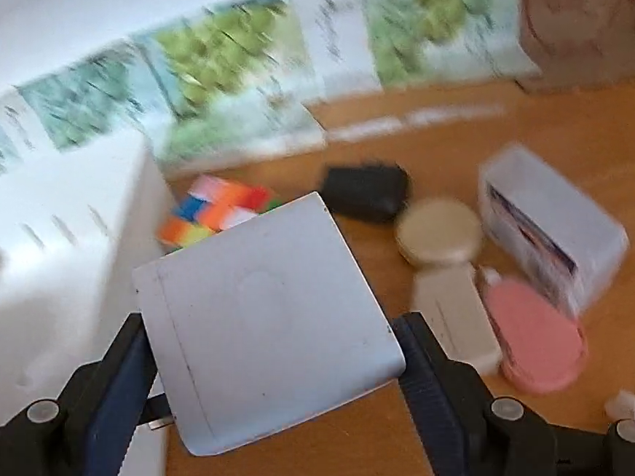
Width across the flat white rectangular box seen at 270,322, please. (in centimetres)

Maybe 5.5 cm.

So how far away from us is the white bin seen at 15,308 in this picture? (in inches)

That's 13.2 in.

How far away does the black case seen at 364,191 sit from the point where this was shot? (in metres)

Its depth is about 0.294 m.

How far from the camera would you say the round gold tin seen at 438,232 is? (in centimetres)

The depth is 26.5 cm.

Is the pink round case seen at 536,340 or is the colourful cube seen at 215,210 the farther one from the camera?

That would be the colourful cube.

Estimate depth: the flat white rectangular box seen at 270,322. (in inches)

That's 4.1 in.

